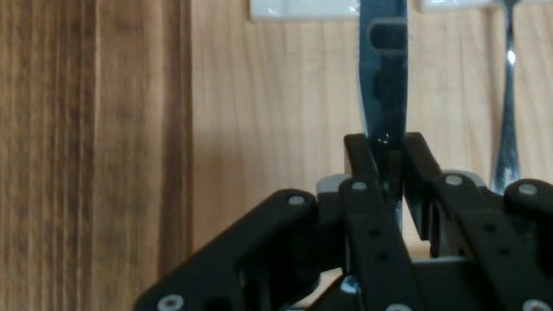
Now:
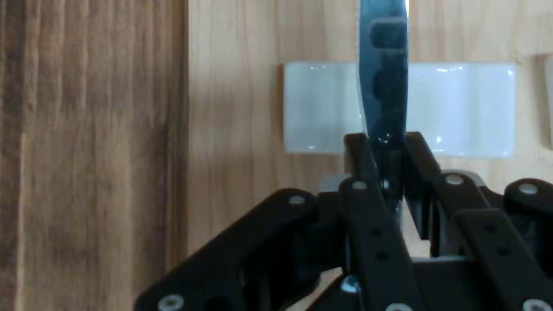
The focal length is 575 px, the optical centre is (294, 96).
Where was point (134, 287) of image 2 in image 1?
[163, 42]
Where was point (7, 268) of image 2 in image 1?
[89, 37]
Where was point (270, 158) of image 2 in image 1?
[241, 26]
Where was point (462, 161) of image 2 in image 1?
hidden
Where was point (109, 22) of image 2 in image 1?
out of view
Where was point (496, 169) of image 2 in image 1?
hidden
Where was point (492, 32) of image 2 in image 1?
out of view
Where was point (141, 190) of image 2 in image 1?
out of view
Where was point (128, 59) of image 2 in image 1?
out of view
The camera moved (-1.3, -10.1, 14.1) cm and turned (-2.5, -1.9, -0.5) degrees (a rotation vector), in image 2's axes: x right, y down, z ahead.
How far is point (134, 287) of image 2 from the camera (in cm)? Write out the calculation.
Same point in image 1: (163, 42)
Lens distortion: small
With the camera's turn undone = (163, 42) rotated by (2.5, 1.9, 0.5) degrees = (183, 16)
Disparity in y = 16 - 287 = -271 px
Pixels from centre = 16 - 96 = -80 px
Depth = (focal length * move down - pixels from centre * move ahead) / disparity = (575 * (-10.1) - (-80) * 14.1) / (-271) = (-5807.5 - (-1128)) / (-271) = -4679.5 / (-271) = 17.3 cm
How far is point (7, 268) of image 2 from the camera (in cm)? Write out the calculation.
Same point in image 1: (89, 37)
Lens distortion: small
With the camera's turn undone = (89, 37) rotated by (2.5, 1.9, 0.5) degrees = (110, 11)
Disparity in y = 11 - 268 = -257 px
Pixels from centre = 11 - 96 = -85 px
Depth = (focal length * move down - pixels from centre * move ahead) / disparity = (575 * (-10.1) - (-85) * 14.1) / (-257) = (-5807.5 - (-1198.5)) / (-257) = -4609 / (-257) = 17.9 cm
